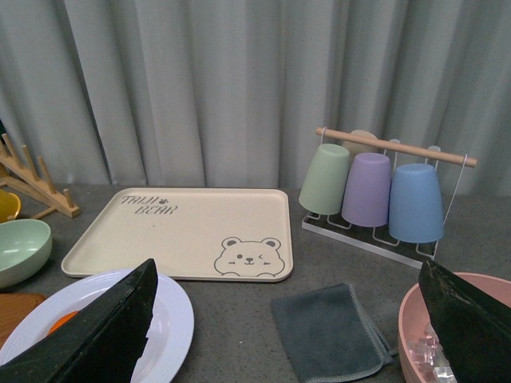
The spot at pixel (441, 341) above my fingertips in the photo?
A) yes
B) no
B
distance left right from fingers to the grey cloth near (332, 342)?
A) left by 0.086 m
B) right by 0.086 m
B
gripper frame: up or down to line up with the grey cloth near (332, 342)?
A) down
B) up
A
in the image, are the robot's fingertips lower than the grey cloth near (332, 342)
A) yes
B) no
B
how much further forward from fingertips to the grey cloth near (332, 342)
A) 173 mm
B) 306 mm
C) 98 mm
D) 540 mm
A
